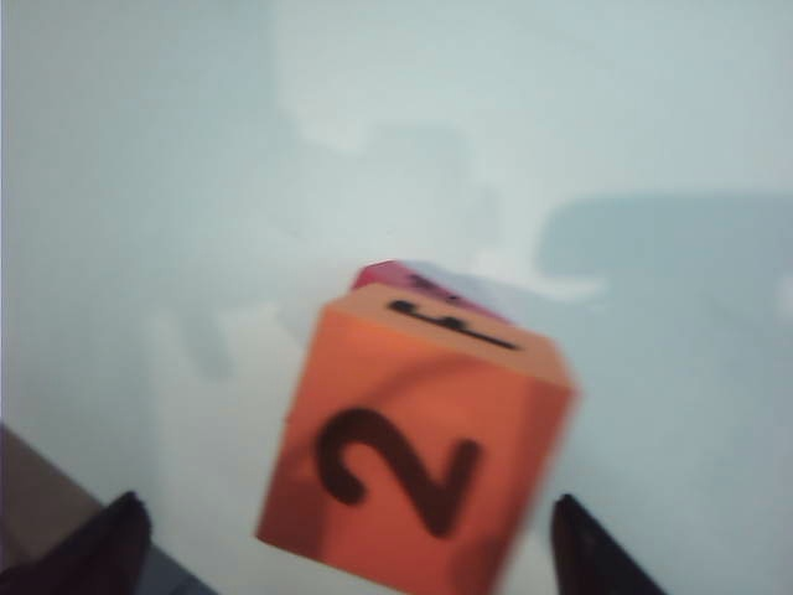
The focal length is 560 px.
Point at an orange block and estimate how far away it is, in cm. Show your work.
Pixel: (430, 405)
Edge pixels: (294, 400), (537, 486)
Span in pixels = sqrt((537 - 294)**2 + (486 - 400)**2) = 258 px
True span ~ 4.8 cm
Distance = focal length * true span / span in pixels = 560 * 4.8 / 258 = 10.4 cm
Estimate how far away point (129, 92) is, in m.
0.211
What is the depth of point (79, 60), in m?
0.213
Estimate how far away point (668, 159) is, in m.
0.182
